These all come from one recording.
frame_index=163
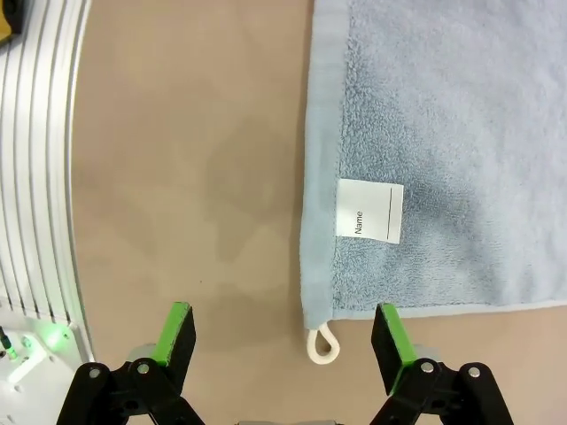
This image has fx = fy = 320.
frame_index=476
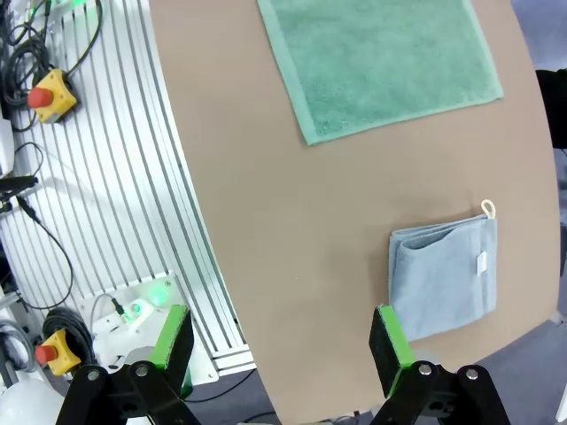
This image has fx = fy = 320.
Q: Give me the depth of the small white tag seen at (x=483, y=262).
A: The image puts the small white tag seen at (x=483, y=262) at a depth of 42.1 cm.
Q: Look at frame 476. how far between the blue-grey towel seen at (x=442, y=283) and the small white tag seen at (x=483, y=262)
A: The small white tag seen at (x=483, y=262) lies at a distance from the blue-grey towel seen at (x=442, y=283) of about 8.0 cm.
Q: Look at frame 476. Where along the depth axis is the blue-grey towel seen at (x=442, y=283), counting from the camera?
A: Seen from the camera, the blue-grey towel seen at (x=442, y=283) lies at a depth of 41.7 cm.
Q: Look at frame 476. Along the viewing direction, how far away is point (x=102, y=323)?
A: Measured from the camera, point (x=102, y=323) is 54.2 cm away.
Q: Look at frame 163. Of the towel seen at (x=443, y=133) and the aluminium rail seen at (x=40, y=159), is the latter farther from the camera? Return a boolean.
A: true
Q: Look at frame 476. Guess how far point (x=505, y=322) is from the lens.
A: The camera is separated from point (x=505, y=322) by 46.6 cm.
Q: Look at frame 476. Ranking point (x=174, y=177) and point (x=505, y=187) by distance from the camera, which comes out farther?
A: Depth comparison of point (x=174, y=177) and point (x=505, y=187): the farther is point (x=174, y=177).
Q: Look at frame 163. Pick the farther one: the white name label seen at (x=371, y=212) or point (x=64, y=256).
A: As for the white name label seen at (x=371, y=212) and point (x=64, y=256), the farther away is point (x=64, y=256).
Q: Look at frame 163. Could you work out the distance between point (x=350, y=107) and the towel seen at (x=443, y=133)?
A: The distance separating point (x=350, y=107) and the towel seen at (x=443, y=133) is roughly 5.4 cm.
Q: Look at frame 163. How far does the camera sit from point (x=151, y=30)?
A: The camera is separated from point (x=151, y=30) by 13.8 cm.
